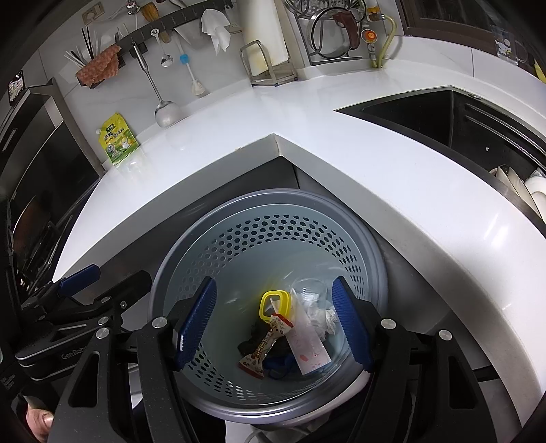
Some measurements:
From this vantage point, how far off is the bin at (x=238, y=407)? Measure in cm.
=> 12
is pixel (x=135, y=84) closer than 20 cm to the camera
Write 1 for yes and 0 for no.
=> 0
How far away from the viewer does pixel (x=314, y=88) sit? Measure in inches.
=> 15
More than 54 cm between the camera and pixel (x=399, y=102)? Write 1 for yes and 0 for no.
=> 0
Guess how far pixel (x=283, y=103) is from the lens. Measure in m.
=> 0.34
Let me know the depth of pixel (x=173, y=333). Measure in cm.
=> 7
